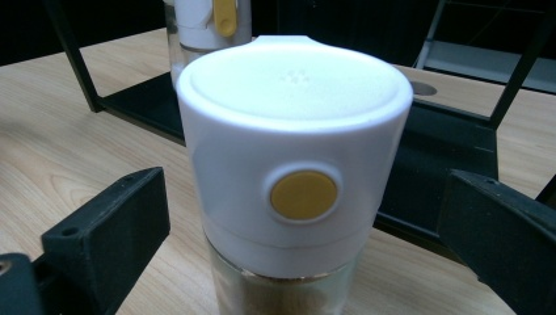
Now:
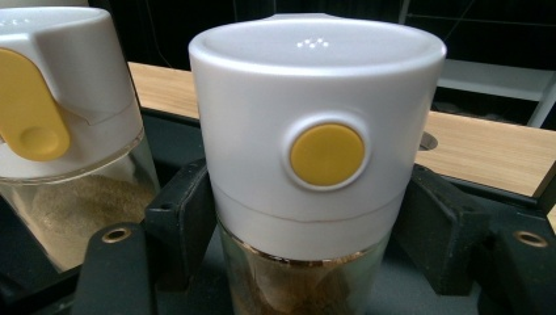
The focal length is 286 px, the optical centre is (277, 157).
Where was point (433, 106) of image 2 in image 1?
hidden
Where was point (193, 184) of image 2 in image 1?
on the gripper
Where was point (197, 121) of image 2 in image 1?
hidden
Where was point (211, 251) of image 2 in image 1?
hidden
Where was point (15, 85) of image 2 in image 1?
out of view
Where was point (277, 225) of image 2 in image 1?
moved
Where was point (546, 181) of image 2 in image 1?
[497, 105]
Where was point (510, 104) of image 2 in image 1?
hidden
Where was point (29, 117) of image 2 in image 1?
[226, 14]
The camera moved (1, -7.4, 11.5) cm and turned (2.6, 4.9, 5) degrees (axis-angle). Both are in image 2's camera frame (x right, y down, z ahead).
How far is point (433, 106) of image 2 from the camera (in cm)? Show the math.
Match in image 1: hidden, so can't triangulate
Estimated depth ≈ 180.0 cm
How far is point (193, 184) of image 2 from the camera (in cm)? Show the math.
Match in image 1: it moves with the camera, so can't triangulate
Estimated depth ≈ 7.6 cm
